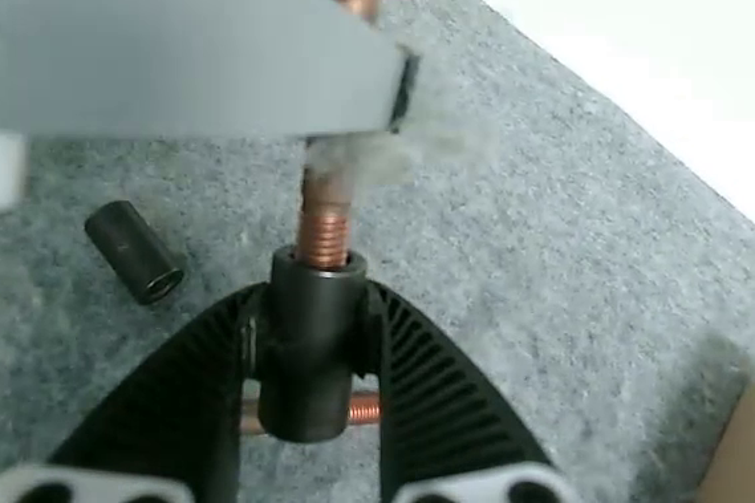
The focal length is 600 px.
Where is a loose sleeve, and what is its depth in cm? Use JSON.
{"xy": [133, 251], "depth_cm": 19.9}
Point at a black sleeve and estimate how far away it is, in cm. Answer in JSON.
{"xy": [308, 359], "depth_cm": 10.8}
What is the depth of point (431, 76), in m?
0.366
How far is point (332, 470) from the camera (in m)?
0.192
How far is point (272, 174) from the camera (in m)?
0.260
